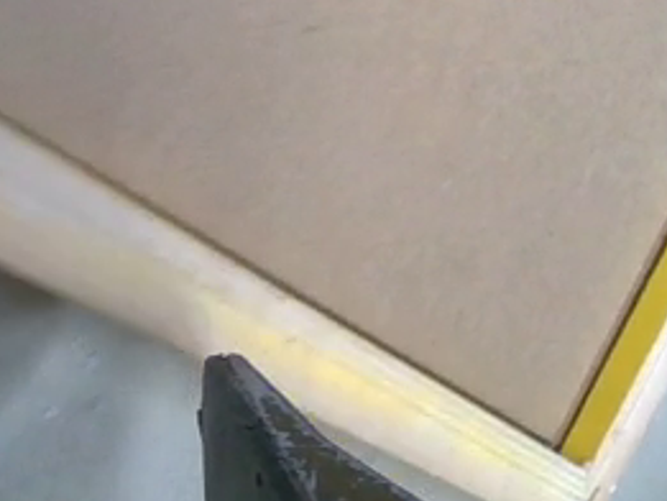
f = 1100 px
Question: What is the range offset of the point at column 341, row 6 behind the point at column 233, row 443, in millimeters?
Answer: around 52 mm

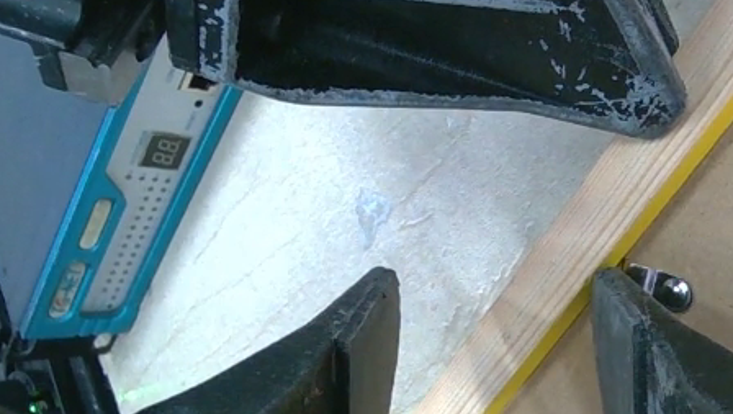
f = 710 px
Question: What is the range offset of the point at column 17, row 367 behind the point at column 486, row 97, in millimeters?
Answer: around 271 mm

